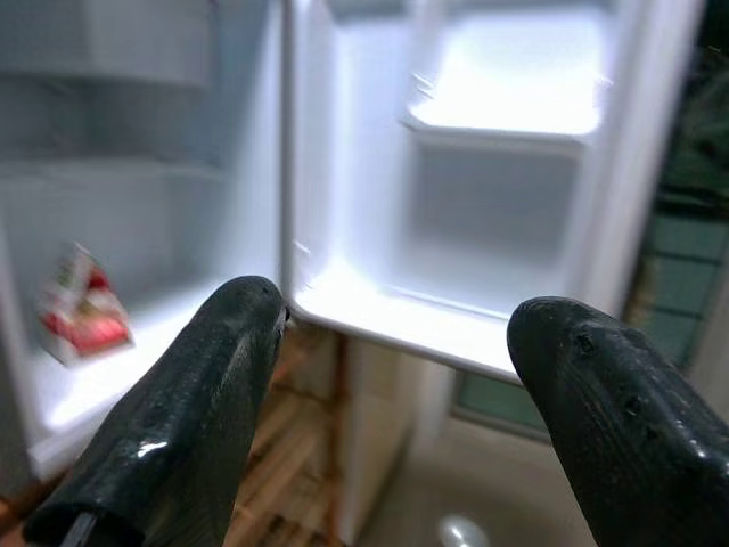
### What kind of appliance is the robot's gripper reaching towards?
an open refrigerator

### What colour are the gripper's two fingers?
The gripper's fingers are black.

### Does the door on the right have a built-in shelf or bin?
yes, it does

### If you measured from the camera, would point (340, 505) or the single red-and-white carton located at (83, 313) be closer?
The single red-and-white carton located at (83, 313)

